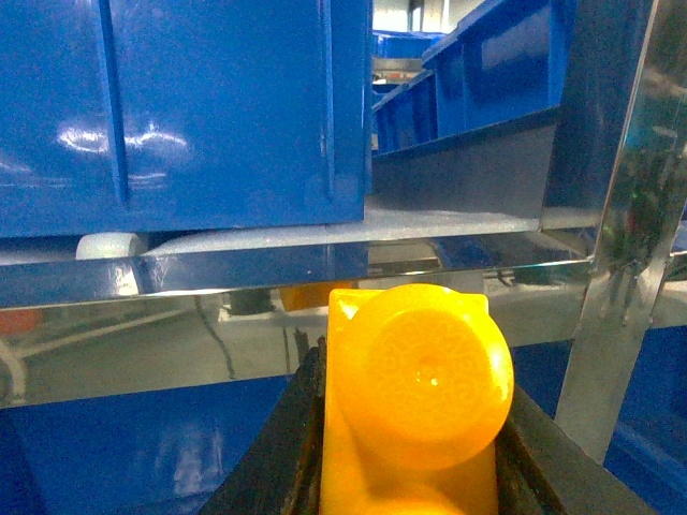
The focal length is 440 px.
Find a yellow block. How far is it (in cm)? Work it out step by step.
Pixel: (421, 367)
Edges: (326, 397), (509, 405)
Size in the image = √((509 − 326)² + (405 − 397)²) = 183 px
Real size ≈ 2.9 cm
Distance = focal length × real size ÷ size in the image = 440 × 2.9 ÷ 183 = 7.0 cm
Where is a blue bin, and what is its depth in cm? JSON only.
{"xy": [154, 117], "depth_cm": 21.6}
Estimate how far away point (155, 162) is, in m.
0.222
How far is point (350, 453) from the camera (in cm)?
6.9
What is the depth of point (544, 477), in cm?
6.2
